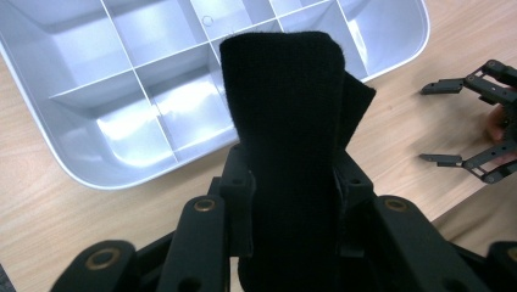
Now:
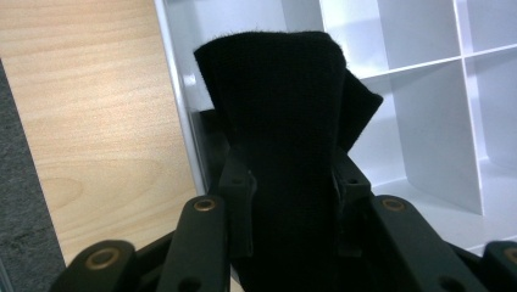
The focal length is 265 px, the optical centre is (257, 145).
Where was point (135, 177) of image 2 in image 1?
[34, 164]
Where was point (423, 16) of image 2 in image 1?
[195, 21]
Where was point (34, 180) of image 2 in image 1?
out of view
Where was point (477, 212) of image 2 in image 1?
hidden
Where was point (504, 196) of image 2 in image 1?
hidden
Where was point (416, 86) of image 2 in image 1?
[211, 64]
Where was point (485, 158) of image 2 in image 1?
hidden
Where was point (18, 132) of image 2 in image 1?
out of view
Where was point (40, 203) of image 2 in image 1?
out of view
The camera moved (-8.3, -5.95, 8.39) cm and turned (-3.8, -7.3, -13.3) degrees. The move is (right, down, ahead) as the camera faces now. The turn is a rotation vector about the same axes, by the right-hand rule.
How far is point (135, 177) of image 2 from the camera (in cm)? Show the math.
In image 1: (34, 164)
Lens distortion: small
Corrected for the turn = (34, 164) rotated by (3.8, 7.3, 13.3) degrees = (89, 102)
Shift in y = 102 - 177 = -75 px
Pixels from centre = 102 - 145 = -43 px
Depth = (focal length * move down - pixels from centre * move ahead) / shift = (265 * (-5.95) - (-43) * 8.39) / (-75) = (-1576.75 - (-360.77)) / (-75) = -1215.98 / (-75) = 16.2 cm
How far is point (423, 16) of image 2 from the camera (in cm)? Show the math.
In image 1: (195, 21)
Lens distortion: small
Corrected for the turn = (195, 21) rotated by (3.8, 7.3, 13.3) degrees = (261, -6)
Shift in x = 261 - 423 = -162 px
Pixels from centre = 261 - 257 = 4 px
Depth = (focal length * move right - pixels from centre * move ahead) / shift = (265 * (-8.3) - 4 * 8.39) / (-162) = (-2199.5 - 33.56) / (-162) = -2233.06 / (-162) = 13.8 cm
